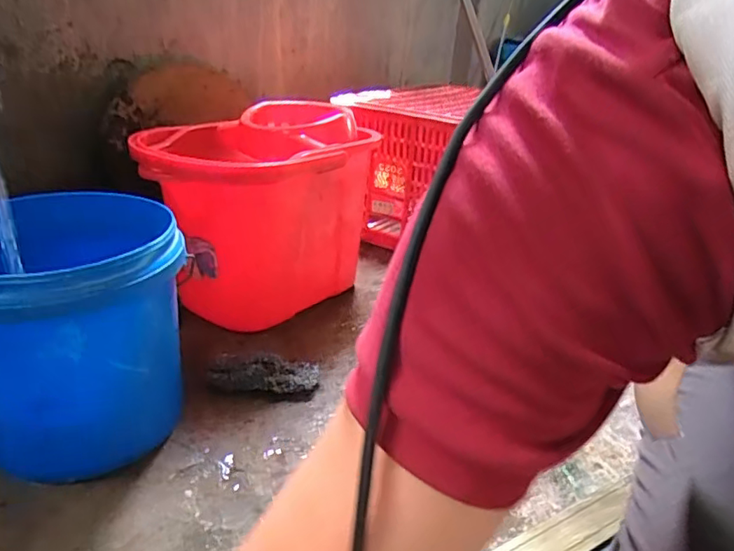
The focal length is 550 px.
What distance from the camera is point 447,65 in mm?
2078

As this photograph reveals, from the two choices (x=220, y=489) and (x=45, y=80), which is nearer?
(x=220, y=489)

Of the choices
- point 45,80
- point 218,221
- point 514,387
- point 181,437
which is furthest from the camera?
point 45,80

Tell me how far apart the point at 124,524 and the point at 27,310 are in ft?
0.825

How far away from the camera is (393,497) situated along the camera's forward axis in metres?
0.187

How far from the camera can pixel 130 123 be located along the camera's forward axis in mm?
1116

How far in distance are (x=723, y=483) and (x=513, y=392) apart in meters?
0.190

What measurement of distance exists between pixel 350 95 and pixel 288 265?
56.5cm

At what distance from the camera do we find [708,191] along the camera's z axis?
150mm

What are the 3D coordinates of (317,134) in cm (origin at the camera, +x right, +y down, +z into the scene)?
(-8.5, -24.1, 95.2)

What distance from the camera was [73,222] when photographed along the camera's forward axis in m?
0.737

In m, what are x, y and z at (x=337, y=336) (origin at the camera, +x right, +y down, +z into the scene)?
(-0.052, 0.108, 0.986)

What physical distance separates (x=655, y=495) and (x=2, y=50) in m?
1.148

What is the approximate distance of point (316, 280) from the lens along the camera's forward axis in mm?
1057

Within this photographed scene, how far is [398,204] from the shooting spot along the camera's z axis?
135.5 centimetres

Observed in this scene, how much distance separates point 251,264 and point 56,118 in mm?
509

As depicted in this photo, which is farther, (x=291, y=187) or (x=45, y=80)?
(x=45, y=80)

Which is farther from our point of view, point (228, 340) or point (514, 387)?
point (228, 340)

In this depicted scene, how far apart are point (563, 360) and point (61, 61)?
120.0 centimetres

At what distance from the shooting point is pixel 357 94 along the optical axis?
1365 millimetres

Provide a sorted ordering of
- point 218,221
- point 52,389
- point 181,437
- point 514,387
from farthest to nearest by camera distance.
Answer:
point 218,221 → point 181,437 → point 52,389 → point 514,387

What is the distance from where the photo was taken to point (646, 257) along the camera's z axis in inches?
6.08

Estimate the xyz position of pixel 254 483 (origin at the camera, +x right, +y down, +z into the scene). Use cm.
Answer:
(-13.0, 24.1, 64.2)
